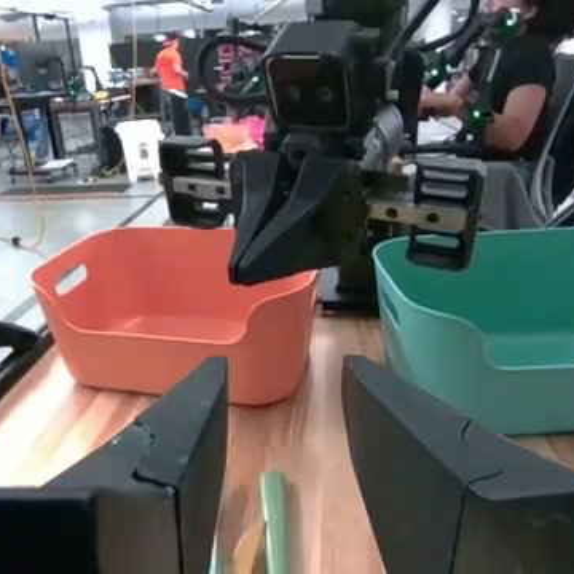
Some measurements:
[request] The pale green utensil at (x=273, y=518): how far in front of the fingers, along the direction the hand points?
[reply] Around 0.186 metres to go.
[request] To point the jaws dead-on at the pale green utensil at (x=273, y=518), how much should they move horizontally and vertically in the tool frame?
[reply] You'd move 0.011 metres right and 0.216 metres down.
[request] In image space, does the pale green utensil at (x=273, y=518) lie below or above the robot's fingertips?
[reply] The pale green utensil at (x=273, y=518) appears below the robot's fingertips in the frame.
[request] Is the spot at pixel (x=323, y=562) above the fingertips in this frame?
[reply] No.
